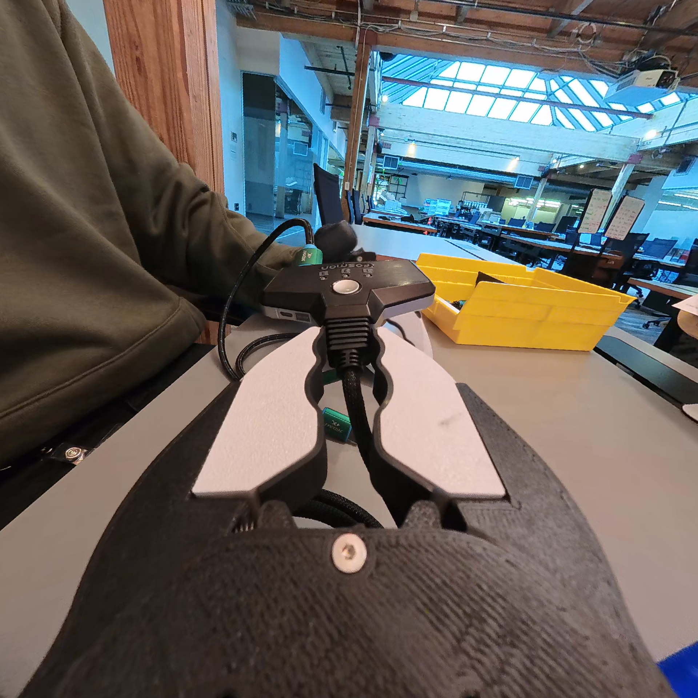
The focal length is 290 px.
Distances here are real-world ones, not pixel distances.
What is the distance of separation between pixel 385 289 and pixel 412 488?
0.374 feet

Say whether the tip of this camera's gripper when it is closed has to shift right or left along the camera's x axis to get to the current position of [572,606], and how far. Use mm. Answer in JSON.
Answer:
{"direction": "right", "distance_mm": 36}

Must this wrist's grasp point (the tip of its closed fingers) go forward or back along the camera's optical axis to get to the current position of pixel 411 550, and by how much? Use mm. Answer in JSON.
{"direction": "back", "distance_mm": 94}

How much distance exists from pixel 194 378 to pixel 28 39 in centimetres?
28.9

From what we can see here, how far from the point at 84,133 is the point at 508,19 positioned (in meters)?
6.009

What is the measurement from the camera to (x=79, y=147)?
262 millimetres

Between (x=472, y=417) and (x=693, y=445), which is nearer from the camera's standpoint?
(x=472, y=417)

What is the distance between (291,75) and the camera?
4.775 meters

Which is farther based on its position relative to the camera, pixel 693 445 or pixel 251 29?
pixel 251 29

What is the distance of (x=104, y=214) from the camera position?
11.33 inches

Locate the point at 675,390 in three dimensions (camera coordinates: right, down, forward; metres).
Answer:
(0.465, 0.060, 0.418)

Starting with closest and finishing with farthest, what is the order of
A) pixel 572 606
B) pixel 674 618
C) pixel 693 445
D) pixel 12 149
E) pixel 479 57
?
1. pixel 572 606
2. pixel 674 618
3. pixel 12 149
4. pixel 693 445
5. pixel 479 57

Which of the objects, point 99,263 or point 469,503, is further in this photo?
point 99,263

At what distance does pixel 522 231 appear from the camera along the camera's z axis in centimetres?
400.8

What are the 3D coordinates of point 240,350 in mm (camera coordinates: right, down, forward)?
(-128, 2, 347)

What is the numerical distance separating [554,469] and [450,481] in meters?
0.246

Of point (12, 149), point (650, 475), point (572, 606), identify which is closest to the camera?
point (572, 606)

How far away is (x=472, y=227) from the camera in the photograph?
4966 mm

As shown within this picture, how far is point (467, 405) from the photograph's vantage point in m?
0.086

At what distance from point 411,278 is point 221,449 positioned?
0.135m

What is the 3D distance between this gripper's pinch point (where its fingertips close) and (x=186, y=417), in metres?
0.175

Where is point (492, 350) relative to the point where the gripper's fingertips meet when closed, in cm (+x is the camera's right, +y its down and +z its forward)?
(22.3, 1.0, 31.0)

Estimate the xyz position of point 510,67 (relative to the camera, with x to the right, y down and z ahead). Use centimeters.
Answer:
(231.2, -402.5, 418.1)

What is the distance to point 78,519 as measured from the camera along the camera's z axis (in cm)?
16.0

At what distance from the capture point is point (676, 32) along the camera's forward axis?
10.885 ft

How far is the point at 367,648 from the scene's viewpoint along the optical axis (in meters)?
0.040

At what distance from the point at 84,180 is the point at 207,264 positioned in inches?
5.98
